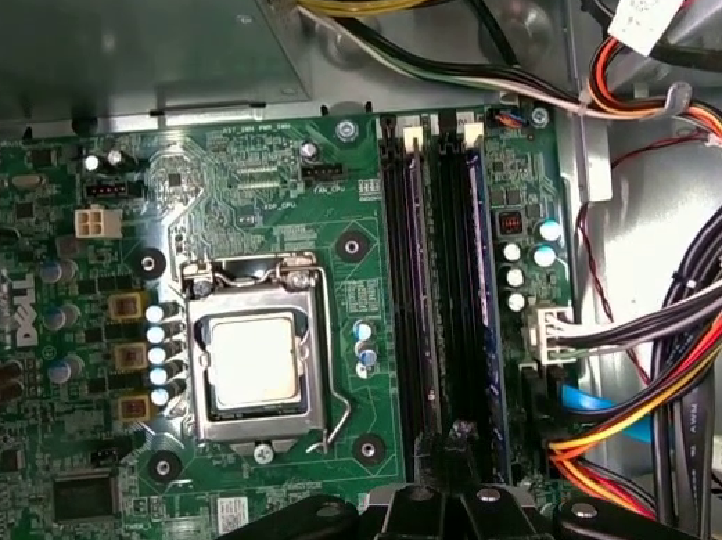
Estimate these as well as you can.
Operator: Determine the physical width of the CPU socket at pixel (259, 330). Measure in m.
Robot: 0.049 m.
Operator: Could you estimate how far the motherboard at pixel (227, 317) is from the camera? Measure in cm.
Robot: 19.8 cm.
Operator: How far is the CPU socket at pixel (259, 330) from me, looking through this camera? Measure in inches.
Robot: 7.8 in.
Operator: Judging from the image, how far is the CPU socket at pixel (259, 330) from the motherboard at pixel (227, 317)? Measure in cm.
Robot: 1.3 cm.
